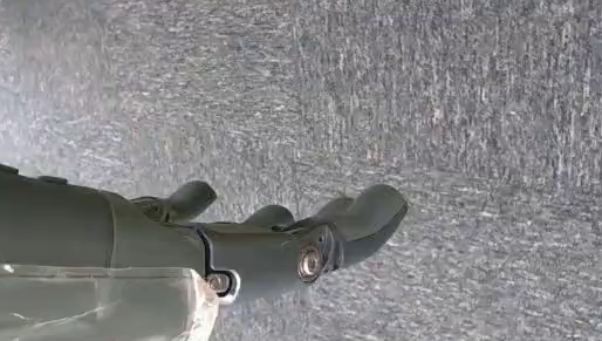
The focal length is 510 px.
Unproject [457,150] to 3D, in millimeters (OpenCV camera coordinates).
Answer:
(192, -26, 644)

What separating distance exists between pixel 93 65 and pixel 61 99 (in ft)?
0.67

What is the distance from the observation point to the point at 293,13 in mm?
727

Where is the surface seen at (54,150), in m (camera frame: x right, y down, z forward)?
(-0.675, -0.054, 1.337)

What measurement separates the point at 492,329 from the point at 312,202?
1.009ft

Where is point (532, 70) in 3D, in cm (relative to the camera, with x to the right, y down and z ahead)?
(24.9, -10.9, 55.9)

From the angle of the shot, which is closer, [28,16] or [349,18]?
[349,18]

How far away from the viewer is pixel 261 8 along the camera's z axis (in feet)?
2.49

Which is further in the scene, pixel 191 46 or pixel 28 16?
pixel 28 16

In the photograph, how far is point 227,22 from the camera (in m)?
0.81

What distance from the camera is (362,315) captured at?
0.84 meters

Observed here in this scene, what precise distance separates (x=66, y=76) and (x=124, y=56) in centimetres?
26.7

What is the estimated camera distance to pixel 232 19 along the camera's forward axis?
804mm

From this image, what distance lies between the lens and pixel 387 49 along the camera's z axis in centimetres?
65.4

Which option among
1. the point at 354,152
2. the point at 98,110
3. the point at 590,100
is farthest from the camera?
the point at 98,110

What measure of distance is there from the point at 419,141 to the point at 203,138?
43.4 cm

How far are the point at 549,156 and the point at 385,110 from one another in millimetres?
203

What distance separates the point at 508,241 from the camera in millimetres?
647

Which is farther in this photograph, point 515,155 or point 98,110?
point 98,110

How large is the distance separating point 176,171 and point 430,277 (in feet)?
1.78

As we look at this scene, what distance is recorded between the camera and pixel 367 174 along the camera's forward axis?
0.74m

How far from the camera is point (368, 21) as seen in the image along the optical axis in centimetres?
65.8

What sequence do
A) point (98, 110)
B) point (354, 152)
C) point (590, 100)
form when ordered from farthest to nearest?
point (98, 110), point (354, 152), point (590, 100)
